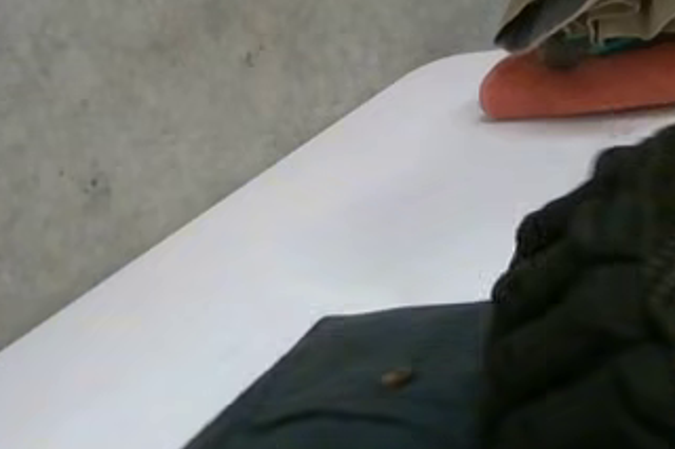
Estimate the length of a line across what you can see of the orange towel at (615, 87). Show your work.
Actual size ≈ 4.2 cm
Opposite edges: (611, 55), (618, 111)
Size in the image = √((618 - 611)² + (111 - 55)²) = 56 px
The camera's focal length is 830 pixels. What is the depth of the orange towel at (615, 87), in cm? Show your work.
Depth = focal length × actual size / size in the image = 830 × 4.2 / 56 = 62.2 cm
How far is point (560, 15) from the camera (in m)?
0.597
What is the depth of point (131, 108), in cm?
73.9
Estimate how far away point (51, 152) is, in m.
0.687
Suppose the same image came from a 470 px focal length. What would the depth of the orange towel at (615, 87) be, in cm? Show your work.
Depth = focal length × actual size / size in the image = 470 × 4.2 / 56 = 35.2 cm
